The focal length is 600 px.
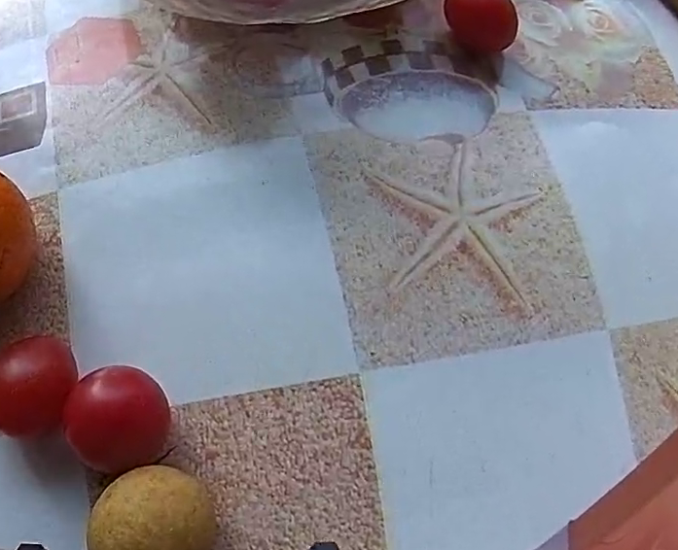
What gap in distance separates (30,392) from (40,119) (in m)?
0.086

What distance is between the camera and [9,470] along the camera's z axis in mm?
120

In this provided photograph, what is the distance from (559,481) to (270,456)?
2.67 inches

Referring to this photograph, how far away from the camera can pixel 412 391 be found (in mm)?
132

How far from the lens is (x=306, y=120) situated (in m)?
0.156

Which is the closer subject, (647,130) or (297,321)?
(297,321)

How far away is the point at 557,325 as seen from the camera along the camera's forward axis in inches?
5.51

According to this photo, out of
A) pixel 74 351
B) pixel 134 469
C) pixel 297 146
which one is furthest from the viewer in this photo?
pixel 297 146

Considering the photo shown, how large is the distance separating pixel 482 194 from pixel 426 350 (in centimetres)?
4.4

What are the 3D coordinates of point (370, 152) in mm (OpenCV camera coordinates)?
(9, -32, 153)

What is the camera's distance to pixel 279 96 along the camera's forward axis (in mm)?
158

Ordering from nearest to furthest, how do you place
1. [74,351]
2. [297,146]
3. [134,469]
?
1. [134,469]
2. [74,351]
3. [297,146]

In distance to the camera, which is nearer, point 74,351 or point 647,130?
point 74,351

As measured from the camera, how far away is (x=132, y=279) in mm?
138

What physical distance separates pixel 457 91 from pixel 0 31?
5.71 inches

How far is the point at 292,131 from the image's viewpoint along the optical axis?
0.154m

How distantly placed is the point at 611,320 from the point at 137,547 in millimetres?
122

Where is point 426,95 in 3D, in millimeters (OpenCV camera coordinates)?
(26, -50, 161)

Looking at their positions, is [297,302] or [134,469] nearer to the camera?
[134,469]

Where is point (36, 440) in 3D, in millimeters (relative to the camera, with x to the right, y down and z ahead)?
(-70, 38, 123)

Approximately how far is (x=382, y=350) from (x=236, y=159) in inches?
2.36

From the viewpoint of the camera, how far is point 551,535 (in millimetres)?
123

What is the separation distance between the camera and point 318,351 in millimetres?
134
